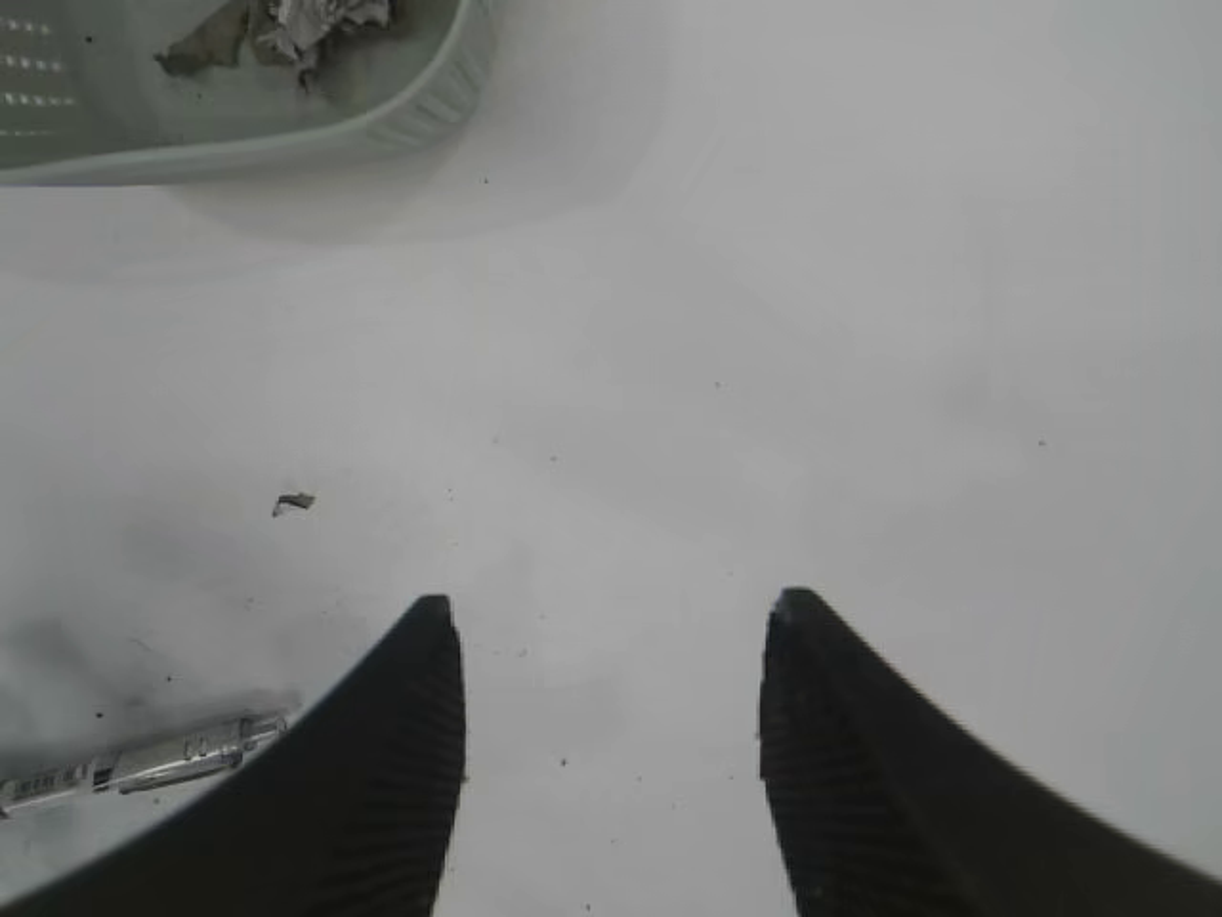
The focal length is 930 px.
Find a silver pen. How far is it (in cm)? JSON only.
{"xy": [210, 749], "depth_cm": 30.1}
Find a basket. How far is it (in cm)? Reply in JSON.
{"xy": [90, 109], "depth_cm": 28.1}
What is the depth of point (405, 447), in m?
0.30
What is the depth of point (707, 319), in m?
0.29
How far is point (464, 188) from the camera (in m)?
0.29
